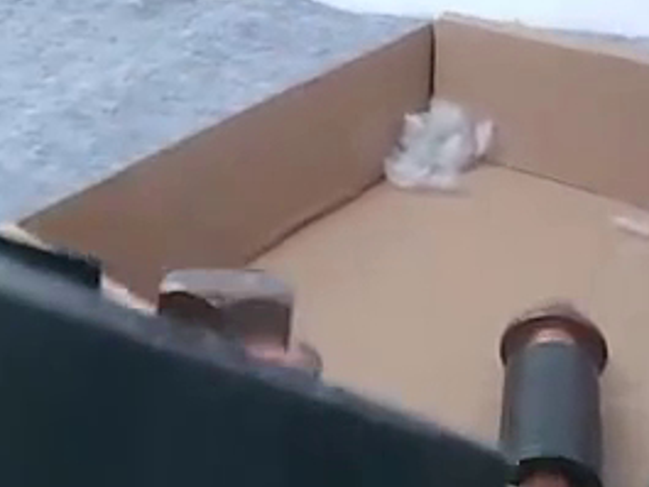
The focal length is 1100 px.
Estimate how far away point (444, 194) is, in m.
0.303
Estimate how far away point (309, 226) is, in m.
0.296
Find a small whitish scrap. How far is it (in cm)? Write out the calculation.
Pixel: (444, 143)
Endpoints: (402, 135), (474, 165)
Size in the image = sqrt((474 - 402)^2 + (165 - 135)^2) = 78 px
Real size ≈ 2.2 cm
Distance from the camera = focal length * real size / size in the image = 1100 * 2.2 / 78 = 31.0 cm
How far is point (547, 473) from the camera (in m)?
0.189
